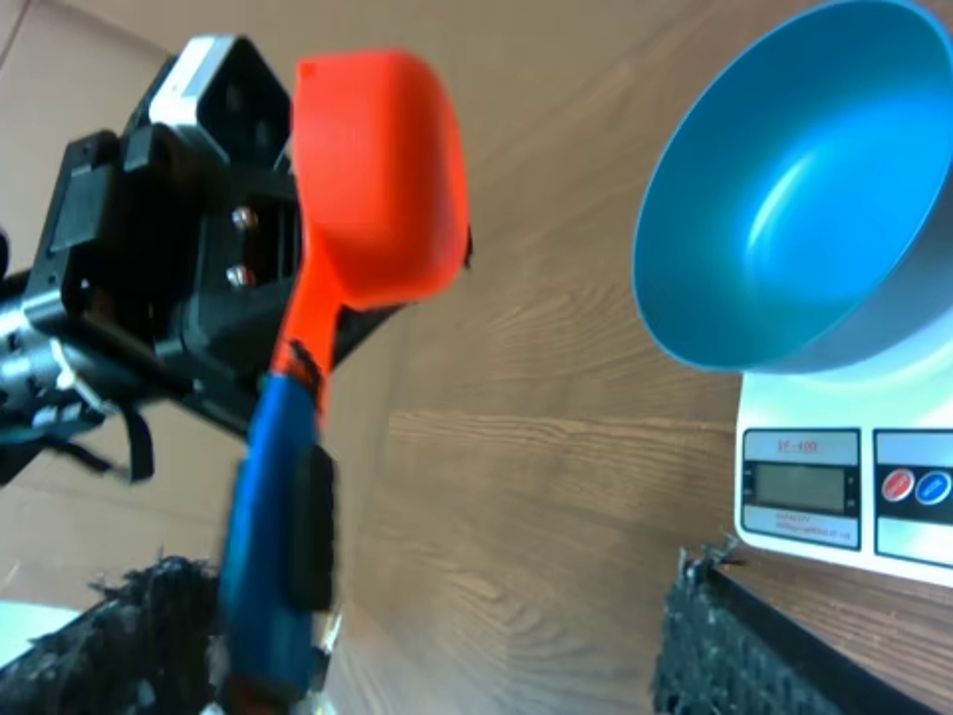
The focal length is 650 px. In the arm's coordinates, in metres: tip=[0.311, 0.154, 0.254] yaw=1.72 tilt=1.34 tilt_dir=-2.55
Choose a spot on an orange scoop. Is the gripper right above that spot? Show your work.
Orange scoop: pixel (380, 165)
Where the gripper would land: (446, 591)
Error right in the picture ≈ 0.008 m, ignoring height (the point only appears left of the landing spot because of the viewpoint)
Error up in the picture ≈ 0.079 m
Picture right, in the arm's axes = (cos(yaw), sin(yaw)) = (cos(1.72), sin(1.72)) = (-0.149, 0.989)
Picture up, in the arm's axes = (-sin(yaw), cos(yaw)) = (-0.989, -0.149)
Move = error right × picture right + error up × picture up = 0.008 × (-0.149, 0.989) + 0.079 × (-0.989, -0.149) = (-0.079, -0.004) m
Target = tip + move = (0.311, 0.154) + (-0.079, -0.004) = (0.232, 0.150) m
Distance to move = √((-0.079)² + (-0.004)²) = 0.079 m
Lined up (within 0.02 m)? 0.079 ≥ 0.02, so no
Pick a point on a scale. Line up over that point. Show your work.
Scale: pixel (914, 453)
Where the gripper would land: (446, 591)
Error right in the picture ≈ -0.034 m, ignoring height (the point only appears right of the landing spot because of the viewpoint)
Error up in the picture ≈ 0.103 m
Picture right, in the arm's axes = (cos(yaw), sin(yaw)) = (cos(1.72), sin(1.72)) = (-0.149, 0.989)
Picture up, in the arm's axes = (-sin(yaw), cos(yaw)) = (-0.989, -0.149)
Move = error right × picture right + error up × picture up = -0.034 × (-0.149, 0.989) + 0.103 × (-0.989, -0.149) = (-0.097, -0.049) m
Target = tip + move = (0.311, 0.154) + (-0.097, -0.049) = (0.214, 0.105) m
Distance to move = √((-0.097)² + (-0.049)²) = 0.109 m
Already lined up (within 0.02 m)? 0.109 ≥ 0.02, so no
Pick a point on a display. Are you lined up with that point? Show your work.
Display: pixel (795, 485)
Where the gripper would land: (446, 591)
Error right in the picture ≈ -0.094 m, ignoring height (the point only appears right of the landing spot because of the viewpoint)
Error up in the picture ≈ 0.115 m
Picture right, in the arm's axes = (cos(yaw), sin(yaw)) = (cos(1.72), sin(1.72)) = (-0.149, 0.989)
Picture up, in the arm's axes = (-sin(yaw), cos(yaw)) = (-0.989, -0.149)
Move = error right × picture right + error up × picture up = -0.094 × (-0.149, 0.989) + 0.115 × (-0.989, -0.149) = (-0.100, -0.110) m
Target = tip + move = (0.311, 0.154) + (-0.100, -0.110) = (0.211, 0.044) m
Distance to move = √((-0.100)² + (-0.110)²) = 0.149 m
Lined up (within 0.02 m)? 0.149 ≥ 0.02, so no
